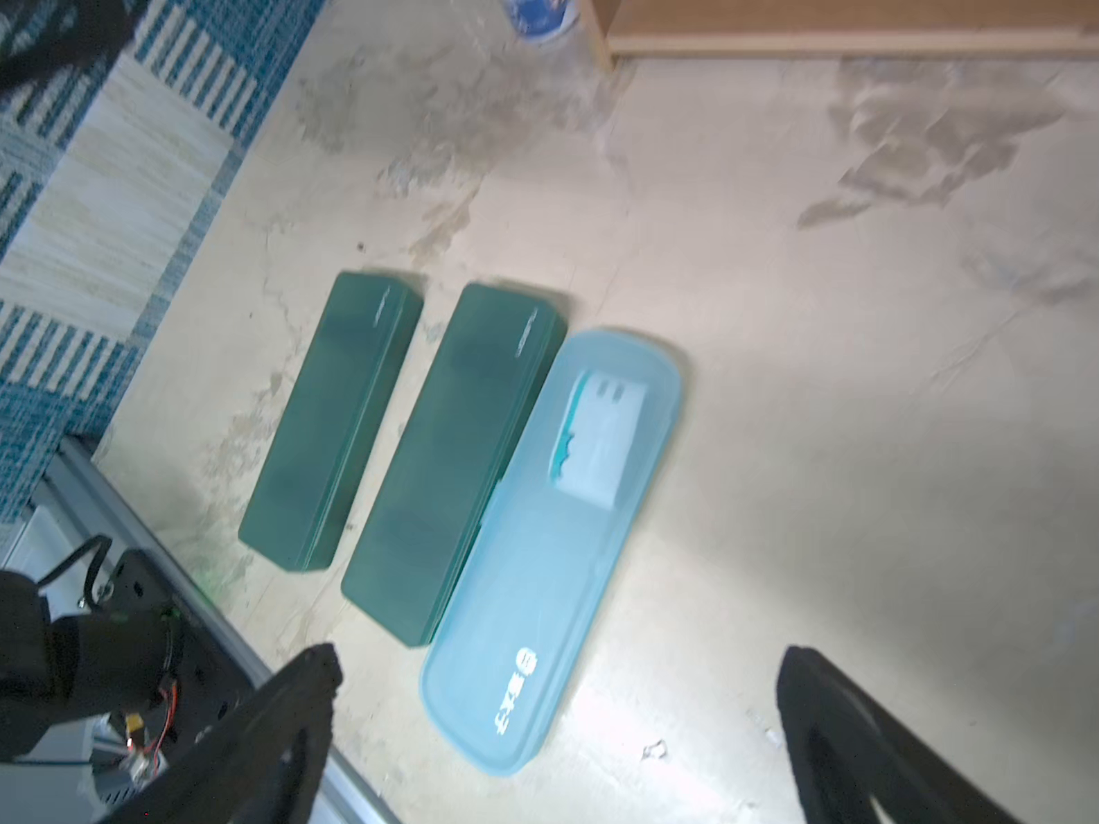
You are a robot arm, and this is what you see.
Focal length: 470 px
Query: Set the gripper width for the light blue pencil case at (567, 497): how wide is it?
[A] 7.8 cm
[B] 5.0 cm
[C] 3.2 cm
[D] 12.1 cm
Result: A
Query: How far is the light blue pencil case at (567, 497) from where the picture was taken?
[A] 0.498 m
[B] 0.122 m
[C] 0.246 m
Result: C
